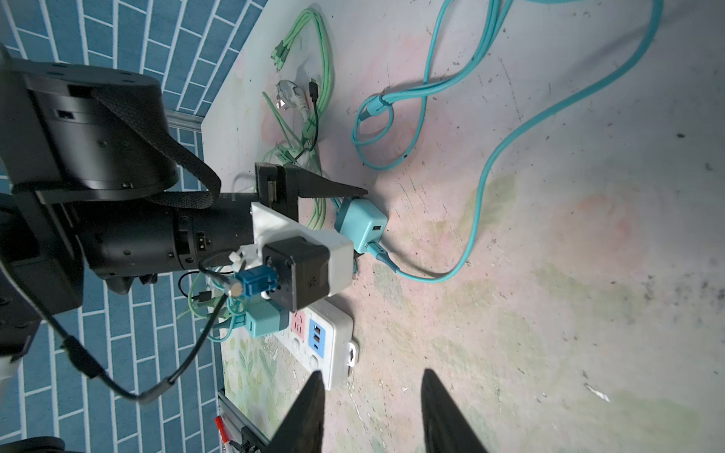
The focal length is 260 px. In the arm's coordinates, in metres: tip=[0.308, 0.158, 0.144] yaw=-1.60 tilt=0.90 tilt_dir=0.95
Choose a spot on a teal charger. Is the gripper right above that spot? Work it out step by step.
Teal charger: pixel (363, 221)
Going straight down, the gripper lands at: (496, 309)
Error right in the picture ≈ -0.108 m
Error up in the picture ≈ 0.061 m
Picture right, in the arm's axes = (cos(yaw), sin(yaw)) = (cos(-1.60), sin(-1.60)) = (-0.029, -1.000)
Picture up, in the arm's axes = (-sin(yaw), cos(yaw)) = (1.000, -0.029)
Move = error right × picture right + error up × picture up = -0.108 × (-0.029, -1.000) + 0.061 × (1.000, -0.029) = (0.064, 0.106) m
Goal = tip + move = (0.308, 0.158) + (0.064, 0.106) = (0.372, 0.264) m
Distance to move = √(0.064² + 0.106²) = 0.124 m
Lined up (within 0.02 m)? 0.124 ≥ 0.02, so no
